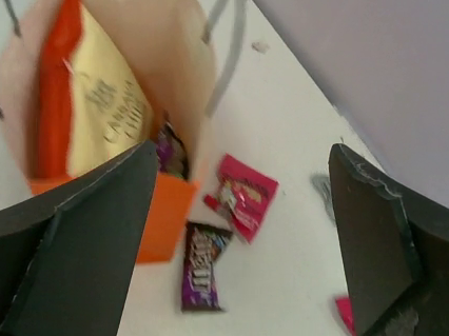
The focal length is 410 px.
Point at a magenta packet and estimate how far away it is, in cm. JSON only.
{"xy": [246, 197], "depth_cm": 56.3}
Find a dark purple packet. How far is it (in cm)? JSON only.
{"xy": [172, 150], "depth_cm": 42.5}
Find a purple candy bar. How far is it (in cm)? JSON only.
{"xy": [198, 267], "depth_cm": 47.2}
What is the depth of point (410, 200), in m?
0.093
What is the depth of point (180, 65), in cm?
42.5
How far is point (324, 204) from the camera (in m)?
0.599
